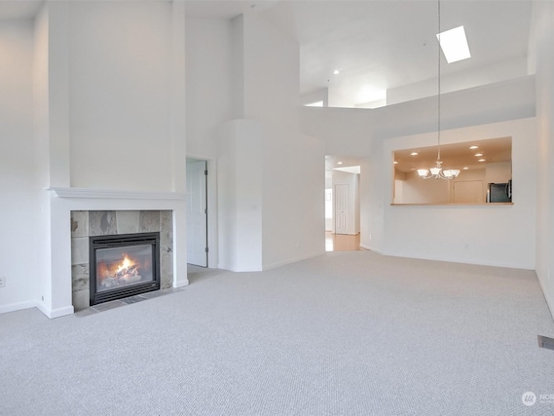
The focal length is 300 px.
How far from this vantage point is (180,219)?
4449mm

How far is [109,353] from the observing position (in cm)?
241

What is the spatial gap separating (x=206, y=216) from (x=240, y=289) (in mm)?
1955

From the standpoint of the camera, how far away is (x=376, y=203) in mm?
7641

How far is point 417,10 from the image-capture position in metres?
5.92

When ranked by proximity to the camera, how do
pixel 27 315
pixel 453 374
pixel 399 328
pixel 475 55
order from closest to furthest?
pixel 453 374
pixel 399 328
pixel 27 315
pixel 475 55

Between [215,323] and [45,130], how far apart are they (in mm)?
2789

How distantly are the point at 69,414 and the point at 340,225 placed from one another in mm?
11511

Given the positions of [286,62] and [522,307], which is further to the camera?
[286,62]

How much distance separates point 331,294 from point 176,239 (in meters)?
2.33

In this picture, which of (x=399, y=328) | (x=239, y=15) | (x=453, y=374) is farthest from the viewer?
(x=239, y=15)

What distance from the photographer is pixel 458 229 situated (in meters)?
6.29

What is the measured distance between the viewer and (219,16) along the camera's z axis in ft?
18.7

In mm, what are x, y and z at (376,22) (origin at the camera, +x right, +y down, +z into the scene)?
(2112, -3924, 6345)

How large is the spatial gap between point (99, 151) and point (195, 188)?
2.27 metres

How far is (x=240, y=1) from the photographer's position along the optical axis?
5353mm

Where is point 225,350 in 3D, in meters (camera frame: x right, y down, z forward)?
(-0.41, 1.14, 2.42)

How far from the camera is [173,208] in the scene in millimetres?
4372

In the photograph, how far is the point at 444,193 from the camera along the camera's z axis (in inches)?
443

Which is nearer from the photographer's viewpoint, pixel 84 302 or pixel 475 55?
pixel 84 302

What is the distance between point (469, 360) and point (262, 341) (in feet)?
5.24

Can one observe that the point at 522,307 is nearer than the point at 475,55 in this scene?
Yes

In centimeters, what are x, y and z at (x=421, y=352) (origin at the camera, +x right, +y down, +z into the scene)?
(113, 113, 234)
